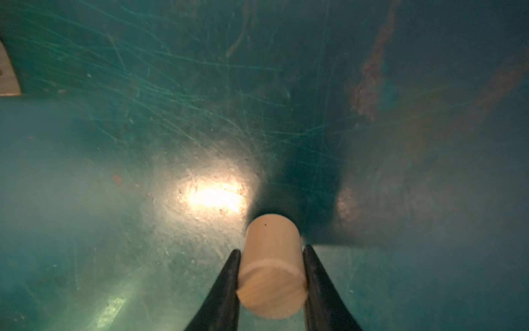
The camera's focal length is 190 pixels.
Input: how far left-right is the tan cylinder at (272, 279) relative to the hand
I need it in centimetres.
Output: 0.4 centimeters right
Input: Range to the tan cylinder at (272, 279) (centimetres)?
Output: 7.3 centimeters
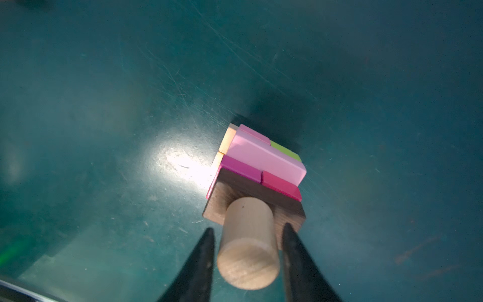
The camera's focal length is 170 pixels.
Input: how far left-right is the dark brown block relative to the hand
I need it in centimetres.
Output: 0.4 centimeters left
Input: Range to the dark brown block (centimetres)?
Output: 10.2 centimeters
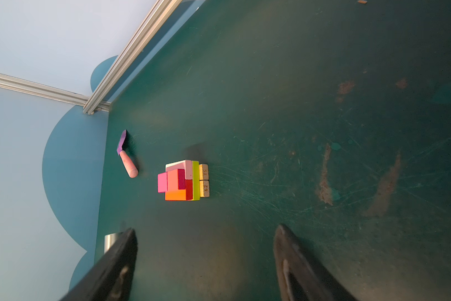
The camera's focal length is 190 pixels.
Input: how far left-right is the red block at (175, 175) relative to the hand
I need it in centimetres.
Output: 3.6 centimeters left
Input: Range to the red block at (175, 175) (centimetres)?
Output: 29.9 centimeters
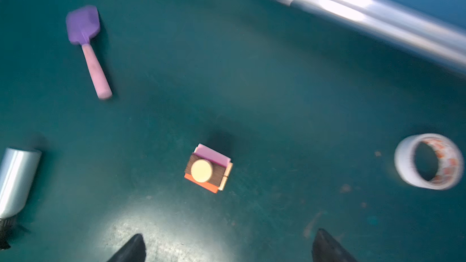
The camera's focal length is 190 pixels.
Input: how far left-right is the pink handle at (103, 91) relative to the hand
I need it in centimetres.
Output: 22.8 centimeters left
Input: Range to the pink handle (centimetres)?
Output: 37.1 centimeters
